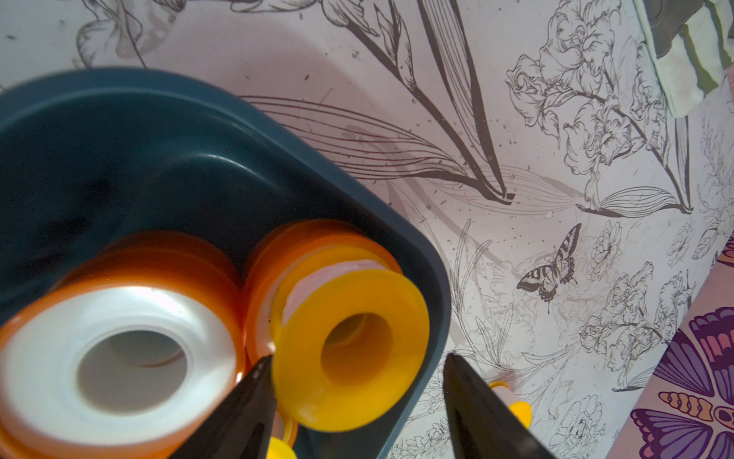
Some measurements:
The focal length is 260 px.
- To find the yellow spool seen at (x=332, y=381) in the image after spotting the orange spool seen at (x=141, y=314), should I look right or left?
- Right
- To approach the yellow spool seen at (x=332, y=381) from the side away from the orange spool seen at (x=141, y=314), do I come in from the right or left, in the camera view?
- Right
